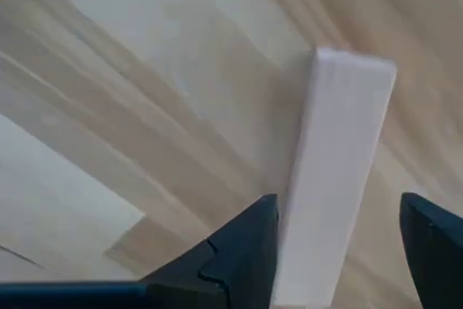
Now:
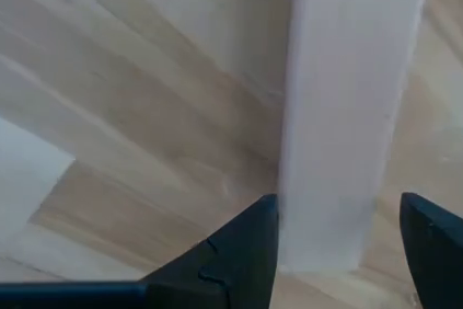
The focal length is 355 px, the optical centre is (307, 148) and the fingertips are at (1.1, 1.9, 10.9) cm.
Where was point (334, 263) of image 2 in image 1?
[314, 297]
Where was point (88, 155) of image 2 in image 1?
[154, 213]
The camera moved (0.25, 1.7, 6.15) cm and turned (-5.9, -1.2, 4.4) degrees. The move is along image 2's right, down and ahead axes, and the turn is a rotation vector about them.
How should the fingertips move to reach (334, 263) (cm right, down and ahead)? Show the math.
Match in image 1: (314, 297)
Lens distortion: small
Corrected for the turn = (314, 297) rotated by (5.9, 1.2, -4.4) degrees = (331, 255)
Disparity in y = 255 - 263 = -8 px, too small to triangulate
Depth ≈ 12.5 cm
Right of the camera = (x - centre x) × depth / focal length = (334 - 307) × 12.5 / 355 = 1.0 cm
Down from the camera = (y - centre y) × depth / focal length = (263 - 148) × 12.5 / 355 = 4.0 cm
Offset = (right, down, depth) - fingertips = (1.0, 4.0, 12.5) - (1.1, 1.9, 10.9) = (-0.1, 2.1, 1.6) cm
Between the fingers? no
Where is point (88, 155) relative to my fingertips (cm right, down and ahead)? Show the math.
Match in image 1: (154, 213)
Lens distortion: small
Corrected for the turn = (154, 213) rotated by (5.9, 1.2, -4.4) degrees = (169, 186)
Disparity in x = 169 - 88 = 81 px
Pixels from centre = 169 - 307 = -138 px
Depth = (focal length × move right - pixels from centre × move ahead) / disparity = (355 × 0.25 - (-138) × 6.15) / 81 = (88.75 - (-848.7)) / 81 = 937.45 / 81 = 11.6 cm
Right of the camera = (x - centre x) × depth / focal length = (88 - 307) × 11.6 / 355 = -7.2 cm
Down from the camera = (y - centre y) × depth / focal length = (155 - 148) × 11.6 / 355 = 0.2 cm
Offset = (right, down, depth) - fingertips = (-7.2, 0.2, 11.6) - (1.1, 1.9, 10.9) = (-8.3, -1.7, 0.7) cm
Between the fingers? no
